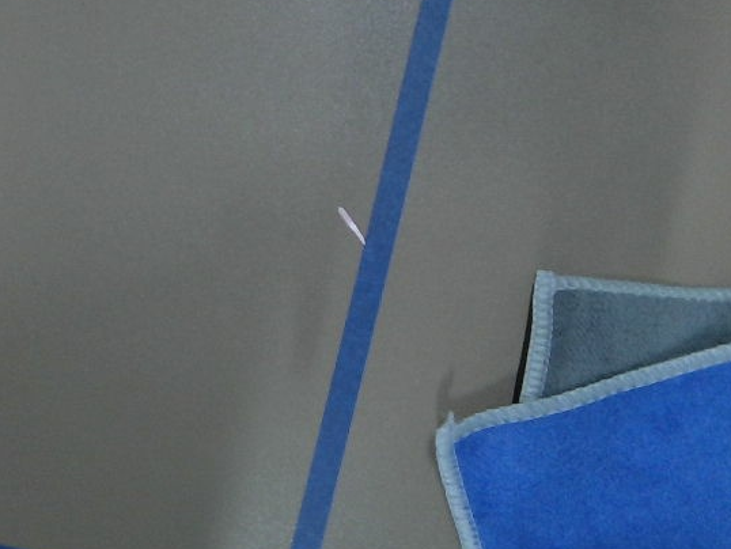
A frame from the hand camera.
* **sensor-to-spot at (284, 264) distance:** 8.5 in
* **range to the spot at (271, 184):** 8.5 in
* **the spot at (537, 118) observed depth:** 8.5 in
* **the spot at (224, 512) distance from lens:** 8.7 in
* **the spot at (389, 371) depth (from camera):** 8.7 in
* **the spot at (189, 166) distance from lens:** 8.4 in
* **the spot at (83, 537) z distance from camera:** 8.6 in
